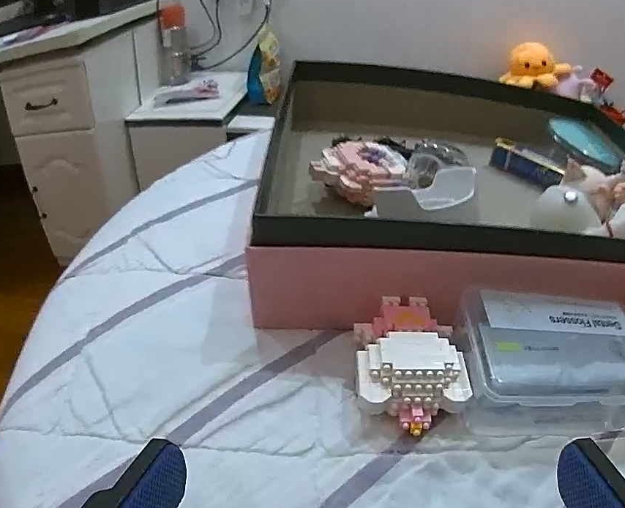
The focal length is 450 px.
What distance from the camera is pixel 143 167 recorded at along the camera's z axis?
1.24 meters

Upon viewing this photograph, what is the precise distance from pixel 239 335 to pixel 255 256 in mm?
39

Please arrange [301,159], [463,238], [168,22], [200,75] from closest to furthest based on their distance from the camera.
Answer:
[463,238], [301,159], [168,22], [200,75]

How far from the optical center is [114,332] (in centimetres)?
19.4

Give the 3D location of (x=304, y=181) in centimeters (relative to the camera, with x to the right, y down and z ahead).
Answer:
(-0.6, -4.8, 29.7)

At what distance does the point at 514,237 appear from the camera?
0.569 ft

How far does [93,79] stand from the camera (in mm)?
956

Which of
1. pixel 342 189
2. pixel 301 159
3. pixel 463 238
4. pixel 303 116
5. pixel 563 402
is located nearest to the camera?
pixel 563 402

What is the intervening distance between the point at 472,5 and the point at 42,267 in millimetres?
1575

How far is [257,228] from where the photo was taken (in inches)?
6.87

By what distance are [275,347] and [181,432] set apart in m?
0.06

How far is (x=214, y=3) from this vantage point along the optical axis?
125.7 centimetres

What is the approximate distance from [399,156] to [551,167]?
0.12 meters

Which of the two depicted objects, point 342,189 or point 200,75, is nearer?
point 342,189

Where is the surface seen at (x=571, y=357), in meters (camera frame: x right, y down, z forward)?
(0.102, 0.039, 0.154)

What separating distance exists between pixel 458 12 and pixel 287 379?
1.35 m

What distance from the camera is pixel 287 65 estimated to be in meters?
1.37

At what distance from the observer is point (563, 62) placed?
1191 mm

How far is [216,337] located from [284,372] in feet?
0.12

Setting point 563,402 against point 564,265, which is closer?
point 563,402

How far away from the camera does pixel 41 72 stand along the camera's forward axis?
0.90m

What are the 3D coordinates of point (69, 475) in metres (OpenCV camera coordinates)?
(-0.095, 0.079, 0.137)

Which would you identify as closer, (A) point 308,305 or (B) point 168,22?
(A) point 308,305
